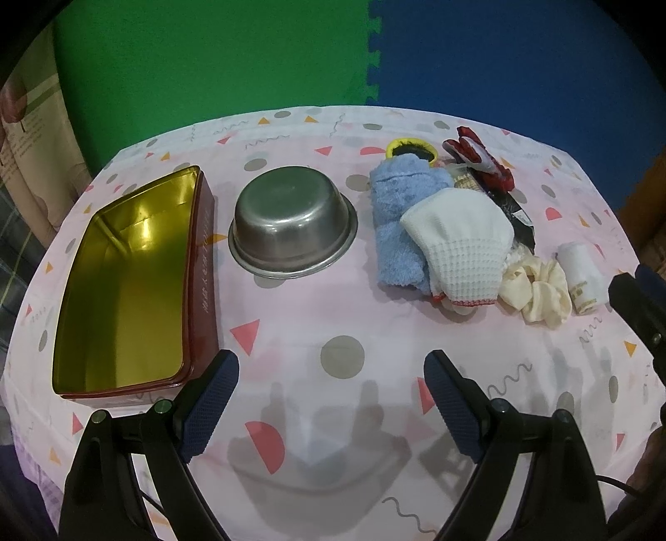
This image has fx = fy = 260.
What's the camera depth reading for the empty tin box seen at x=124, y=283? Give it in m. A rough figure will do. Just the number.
0.22
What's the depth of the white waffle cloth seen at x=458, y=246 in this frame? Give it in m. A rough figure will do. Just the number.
0.16
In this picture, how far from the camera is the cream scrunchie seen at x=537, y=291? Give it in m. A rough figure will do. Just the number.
0.17
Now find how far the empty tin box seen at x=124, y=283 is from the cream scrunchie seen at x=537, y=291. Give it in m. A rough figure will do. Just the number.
0.42
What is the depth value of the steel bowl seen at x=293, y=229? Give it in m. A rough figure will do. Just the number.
0.20
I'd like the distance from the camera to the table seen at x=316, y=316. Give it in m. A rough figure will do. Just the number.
0.20
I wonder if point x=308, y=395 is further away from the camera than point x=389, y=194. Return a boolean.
False
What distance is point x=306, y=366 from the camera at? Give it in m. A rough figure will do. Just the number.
0.18
